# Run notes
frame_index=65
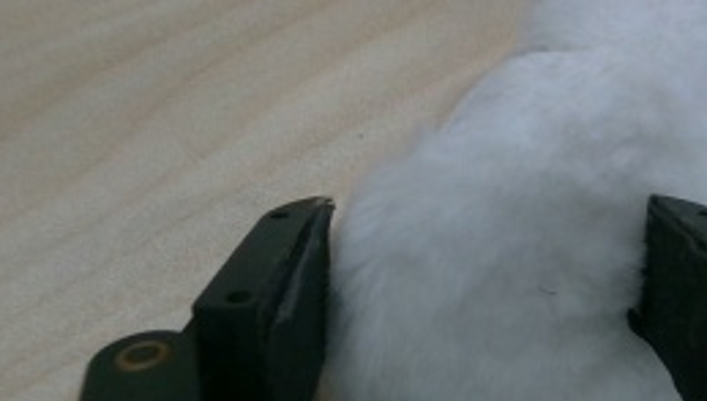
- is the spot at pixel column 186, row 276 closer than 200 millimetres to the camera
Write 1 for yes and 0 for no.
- 1
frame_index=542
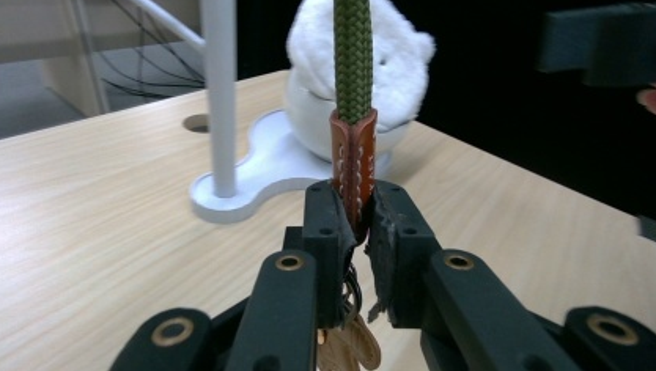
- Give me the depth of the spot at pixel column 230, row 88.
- I'd say 240 millimetres.
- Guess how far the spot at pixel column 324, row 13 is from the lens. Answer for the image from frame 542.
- Roughly 291 millimetres.
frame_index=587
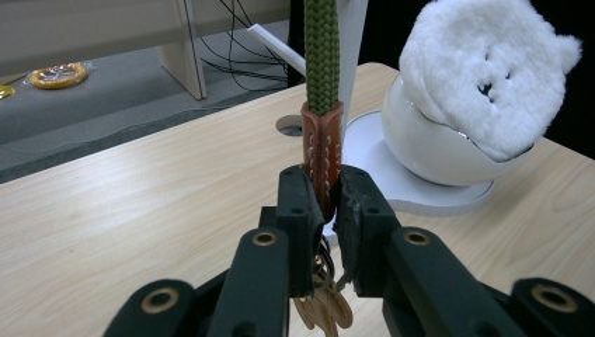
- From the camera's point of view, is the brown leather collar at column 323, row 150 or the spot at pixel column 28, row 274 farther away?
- The spot at pixel column 28, row 274, it's more distant.
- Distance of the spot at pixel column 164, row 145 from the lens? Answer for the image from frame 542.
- It's 360 millimetres away.
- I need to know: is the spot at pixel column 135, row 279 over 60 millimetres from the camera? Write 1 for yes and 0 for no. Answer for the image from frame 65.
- 1
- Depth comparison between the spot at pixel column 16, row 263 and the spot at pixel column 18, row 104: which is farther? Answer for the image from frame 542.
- The spot at pixel column 18, row 104 is further.
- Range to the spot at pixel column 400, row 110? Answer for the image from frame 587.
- 257 millimetres.
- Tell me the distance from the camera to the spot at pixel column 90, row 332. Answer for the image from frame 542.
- Maybe 198 millimetres.
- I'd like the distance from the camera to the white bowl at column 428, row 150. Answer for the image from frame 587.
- I'd estimate 249 millimetres.
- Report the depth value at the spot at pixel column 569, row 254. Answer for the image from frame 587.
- Maybe 260 millimetres.
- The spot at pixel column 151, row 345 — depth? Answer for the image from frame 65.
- Depth: 66 millimetres.
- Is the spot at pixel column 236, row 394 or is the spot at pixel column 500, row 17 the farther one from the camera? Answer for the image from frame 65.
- My answer is the spot at pixel column 500, row 17.
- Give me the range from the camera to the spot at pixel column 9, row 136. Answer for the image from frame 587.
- Somewhere near 1292 millimetres.
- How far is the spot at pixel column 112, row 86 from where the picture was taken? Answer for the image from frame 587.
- It's roughly 1652 millimetres from the lens.
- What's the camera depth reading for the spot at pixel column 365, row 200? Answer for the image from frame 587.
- It's roughly 81 millimetres from the lens.
